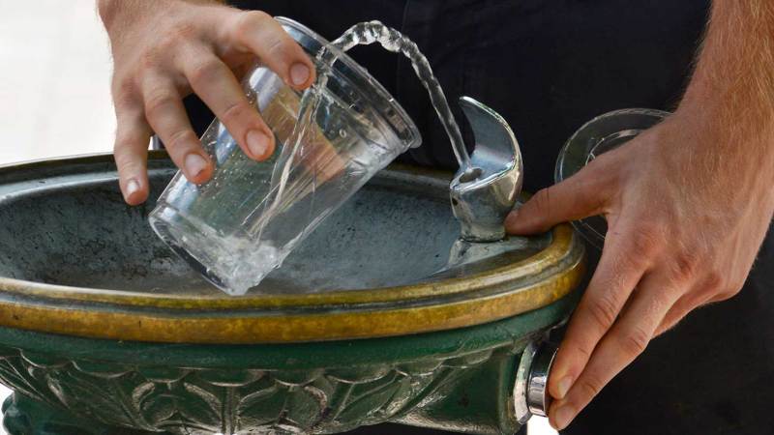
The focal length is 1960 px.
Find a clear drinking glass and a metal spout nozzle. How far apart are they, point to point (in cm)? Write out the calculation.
Clear drinking glass: pixel (292, 175), depth ≈ 85.0 cm
Metal spout nozzle: pixel (488, 176), depth ≈ 91.4 cm
Difference across the image ≈ 8.8 cm
Depth difference = 91.4 - 85.0 = 6.4 cm
Straight-line distance = sqrt(difference across the image^2 + depth difference^2) = sqrt(8.8^2 + 6.4^2) = 10.9 cm
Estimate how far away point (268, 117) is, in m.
0.845
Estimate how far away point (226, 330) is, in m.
0.766
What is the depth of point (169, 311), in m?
0.767
